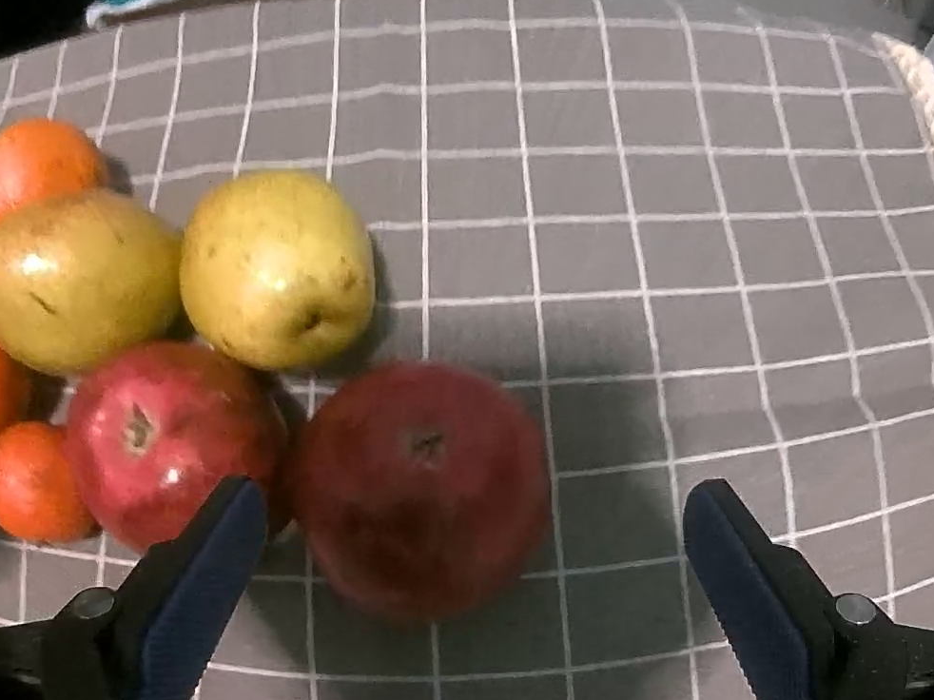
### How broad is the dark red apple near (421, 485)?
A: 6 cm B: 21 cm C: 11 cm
A

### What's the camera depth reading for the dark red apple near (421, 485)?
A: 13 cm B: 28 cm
A

